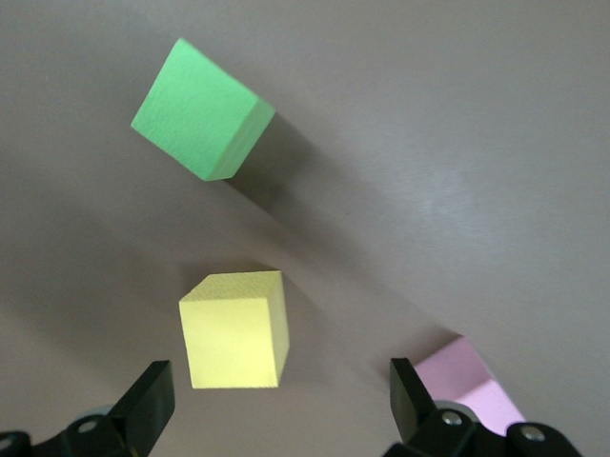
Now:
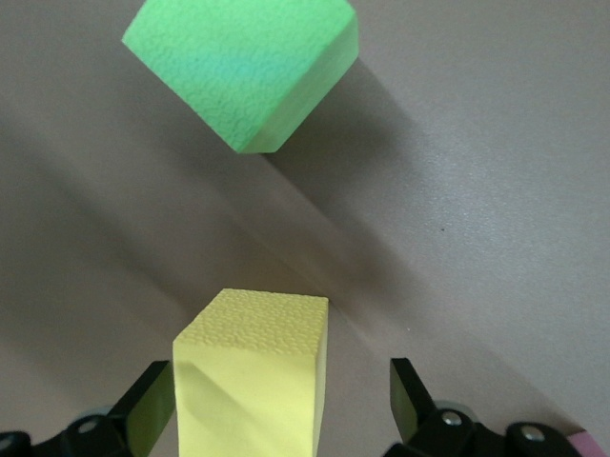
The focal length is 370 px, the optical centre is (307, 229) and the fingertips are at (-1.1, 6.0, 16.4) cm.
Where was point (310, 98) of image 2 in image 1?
[247, 142]
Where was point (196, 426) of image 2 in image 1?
[199, 356]
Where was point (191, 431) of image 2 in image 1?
[196, 360]
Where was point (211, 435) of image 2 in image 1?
[209, 361]
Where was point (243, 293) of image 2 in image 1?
[223, 275]
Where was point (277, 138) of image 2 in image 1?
[230, 169]
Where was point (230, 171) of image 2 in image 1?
[203, 193]
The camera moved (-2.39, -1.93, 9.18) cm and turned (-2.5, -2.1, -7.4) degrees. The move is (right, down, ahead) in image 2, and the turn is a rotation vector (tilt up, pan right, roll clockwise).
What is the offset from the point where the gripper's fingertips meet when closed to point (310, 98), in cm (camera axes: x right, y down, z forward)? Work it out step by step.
In image 1: (247, 142)
Lens distortion: small
Without the rotation = (247, 142) rotated by (2.5, 2.1, 7.4) degrees = (273, 119)
Parallax in x = 273 - 310 = -37 px
Pixels from centre = 273 - 307 = -34 px
Depth = (focal length · move right - pixels from centre · move ahead) / parallax = (370 · (-2.39) - (-34) · 9.18) / (-37) = (-884.3 - (-312.12)) / (-37) = -572.18 / (-37) = 15.5 cm
Right of the camera = (x - centre x) · depth / focal length = (310 - 307) · 15.5 / 370 = 0.1 cm
Down from the camera = (y - centre y) · depth / focal length = (98 - 229) · 15.5 / 370 = -5.5 cm
Offset = (right, down, depth) - fingertips = (0.1, -5.5, 15.5) - (-1.1, 6.0, 16.4) = (1.2, -11.5, -0.9) cm
Would the fingertips close on that exact spot? no
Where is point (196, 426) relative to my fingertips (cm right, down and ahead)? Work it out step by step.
In image 1: (199, 356)
Lens distortion: small
Without the rotation = (199, 356) rotated by (2.5, 2.1, 7.4) degrees = (201, 323)
Parallax in y = 323 - 426 = -103 px
Pixels from centre = 323 - 229 = 94 px
Depth = (focal length · move down - pixels from centre · move ahead) / parallax = (370 · (-1.93) - 94 · 9.18) / (-103) = (-714.1 - 862.92) / (-103) = -1577.02 / (-103) = 15.3 cm
Right of the camera = (x - centre x) · depth / focal length = (196 - 307) · 15.3 / 370 = -4.6 cm
Down from the camera = (y - centre y) · depth / focal length = (426 - 229) · 15.3 / 370 = 8.1 cm
Offset = (right, down, depth) - fingertips = (-4.6, 8.1, 15.3) - (-1.1, 6.0, 16.4) = (-3.5, 2.1, -1.1) cm
Would the fingertips close on that exact spot? no
